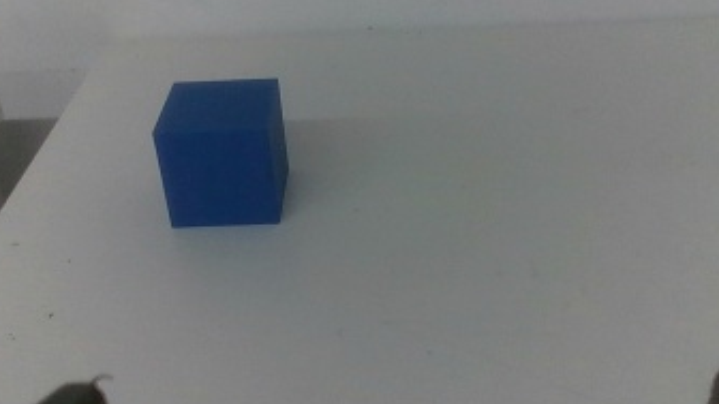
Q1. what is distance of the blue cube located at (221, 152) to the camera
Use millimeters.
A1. 412 mm

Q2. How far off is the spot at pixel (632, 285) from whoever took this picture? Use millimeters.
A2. 385 mm

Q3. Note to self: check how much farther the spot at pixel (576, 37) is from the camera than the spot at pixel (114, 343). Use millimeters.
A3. 215 mm

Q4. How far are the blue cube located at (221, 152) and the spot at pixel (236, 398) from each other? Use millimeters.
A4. 113 mm

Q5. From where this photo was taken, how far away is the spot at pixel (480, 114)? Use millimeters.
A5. 517 mm

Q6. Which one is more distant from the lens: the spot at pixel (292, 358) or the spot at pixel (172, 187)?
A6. the spot at pixel (172, 187)

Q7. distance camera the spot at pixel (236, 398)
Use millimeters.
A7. 346 mm

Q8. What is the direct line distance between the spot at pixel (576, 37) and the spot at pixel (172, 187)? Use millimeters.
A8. 288 mm

